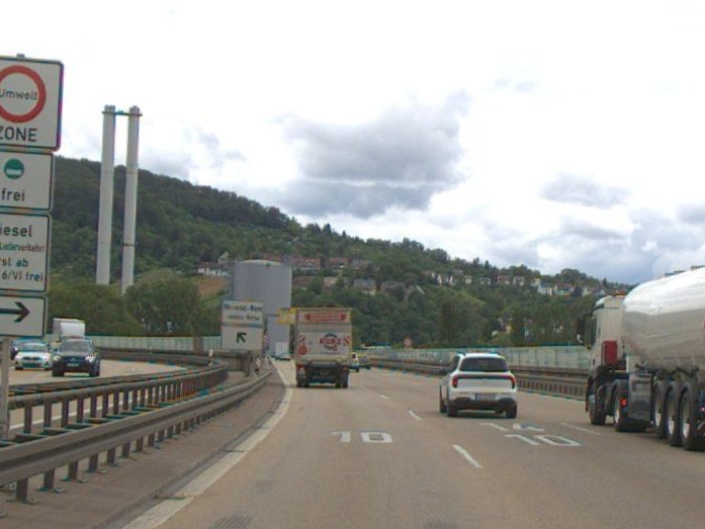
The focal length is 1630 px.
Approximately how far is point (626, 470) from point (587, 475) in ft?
5.64

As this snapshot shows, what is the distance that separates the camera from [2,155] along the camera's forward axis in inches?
634

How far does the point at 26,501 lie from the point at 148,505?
2011mm

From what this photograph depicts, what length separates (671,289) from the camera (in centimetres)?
3277

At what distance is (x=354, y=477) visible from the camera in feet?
71.0

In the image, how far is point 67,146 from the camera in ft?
52.4

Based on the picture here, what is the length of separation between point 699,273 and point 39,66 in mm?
18344

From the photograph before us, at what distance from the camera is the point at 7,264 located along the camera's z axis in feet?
52.8

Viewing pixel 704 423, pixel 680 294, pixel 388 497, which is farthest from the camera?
pixel 680 294

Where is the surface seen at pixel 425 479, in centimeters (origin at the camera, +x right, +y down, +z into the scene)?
(95, 268, 2118)

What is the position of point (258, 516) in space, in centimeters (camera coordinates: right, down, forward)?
(-94, 239, 1624)

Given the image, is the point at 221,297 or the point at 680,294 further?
the point at 221,297

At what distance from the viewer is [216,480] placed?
20.5 meters

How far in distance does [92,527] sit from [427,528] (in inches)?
123

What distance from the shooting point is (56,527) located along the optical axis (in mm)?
13896

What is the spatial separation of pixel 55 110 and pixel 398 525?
5099 millimetres

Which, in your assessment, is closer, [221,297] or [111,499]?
[111,499]

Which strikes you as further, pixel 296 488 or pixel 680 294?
pixel 680 294

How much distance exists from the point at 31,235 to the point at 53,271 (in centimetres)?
40

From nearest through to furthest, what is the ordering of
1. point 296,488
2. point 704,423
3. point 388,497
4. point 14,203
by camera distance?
point 14,203, point 388,497, point 296,488, point 704,423

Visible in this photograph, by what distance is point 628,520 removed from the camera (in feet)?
53.4

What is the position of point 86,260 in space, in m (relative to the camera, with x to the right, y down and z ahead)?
(-2.63, -0.03, 16.34)

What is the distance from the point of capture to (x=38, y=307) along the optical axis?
52.8ft
